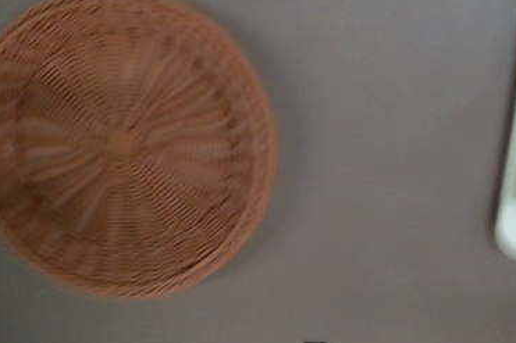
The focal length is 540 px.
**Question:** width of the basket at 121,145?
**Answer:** 28.8 centimetres

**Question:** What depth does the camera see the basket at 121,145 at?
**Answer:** 53.4 centimetres

